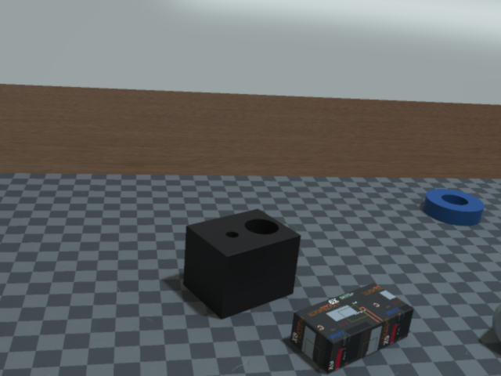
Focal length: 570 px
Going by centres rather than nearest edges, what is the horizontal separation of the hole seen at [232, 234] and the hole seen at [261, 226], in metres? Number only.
0.03
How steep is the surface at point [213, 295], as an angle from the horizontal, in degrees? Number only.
90
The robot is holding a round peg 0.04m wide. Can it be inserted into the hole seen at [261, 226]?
no
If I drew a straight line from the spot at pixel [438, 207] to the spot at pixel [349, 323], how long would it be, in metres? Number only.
0.31
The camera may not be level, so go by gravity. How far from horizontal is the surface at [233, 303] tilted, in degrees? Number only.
90
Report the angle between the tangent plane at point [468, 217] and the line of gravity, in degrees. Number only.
0
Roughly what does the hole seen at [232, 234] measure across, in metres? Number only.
0.01
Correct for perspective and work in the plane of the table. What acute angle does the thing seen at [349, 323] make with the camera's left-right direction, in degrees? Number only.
36
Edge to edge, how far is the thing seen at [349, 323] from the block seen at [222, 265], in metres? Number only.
0.05
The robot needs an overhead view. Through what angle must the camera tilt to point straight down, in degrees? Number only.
68
